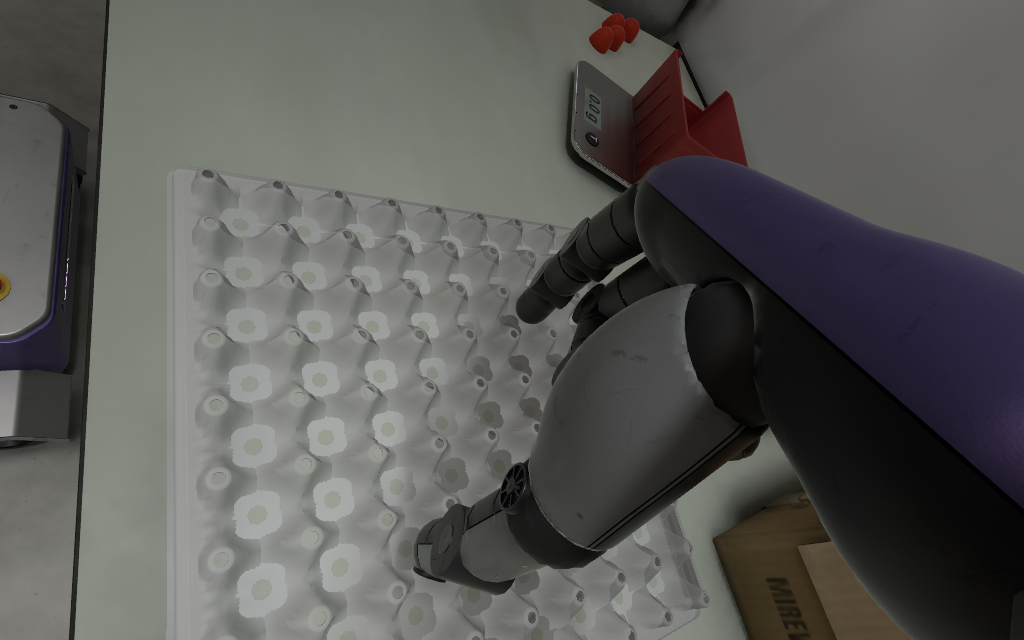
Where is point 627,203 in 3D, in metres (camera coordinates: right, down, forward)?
(0.052, -0.052, 0.220)

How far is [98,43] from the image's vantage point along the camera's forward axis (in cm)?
108.4

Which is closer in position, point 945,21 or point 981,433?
point 981,433

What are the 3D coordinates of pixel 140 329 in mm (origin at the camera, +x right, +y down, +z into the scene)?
(-182, 5, 241)

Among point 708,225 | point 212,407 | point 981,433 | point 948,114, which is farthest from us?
point 948,114

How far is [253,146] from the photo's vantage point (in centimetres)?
31.6

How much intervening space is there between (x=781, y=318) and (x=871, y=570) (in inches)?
1.92

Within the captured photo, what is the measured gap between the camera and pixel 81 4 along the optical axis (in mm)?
1098

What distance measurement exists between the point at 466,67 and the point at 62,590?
3.024ft

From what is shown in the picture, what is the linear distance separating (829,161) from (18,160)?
1.093m

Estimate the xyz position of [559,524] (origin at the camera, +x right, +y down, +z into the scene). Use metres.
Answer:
(0.014, 0.062, 0.150)

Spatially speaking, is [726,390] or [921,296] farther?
[726,390]

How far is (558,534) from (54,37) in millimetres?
1476

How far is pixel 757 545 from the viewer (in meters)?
0.369

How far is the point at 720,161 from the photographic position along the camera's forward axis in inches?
6.82

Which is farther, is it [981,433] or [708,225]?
[708,225]

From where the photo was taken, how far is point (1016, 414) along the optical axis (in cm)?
6.9

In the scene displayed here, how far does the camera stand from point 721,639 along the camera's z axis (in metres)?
0.363

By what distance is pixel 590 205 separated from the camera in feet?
1.643

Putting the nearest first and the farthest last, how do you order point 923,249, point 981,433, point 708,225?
point 981,433 → point 923,249 → point 708,225

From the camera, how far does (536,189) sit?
462 millimetres

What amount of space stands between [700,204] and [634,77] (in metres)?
0.630

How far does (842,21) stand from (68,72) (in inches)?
55.57
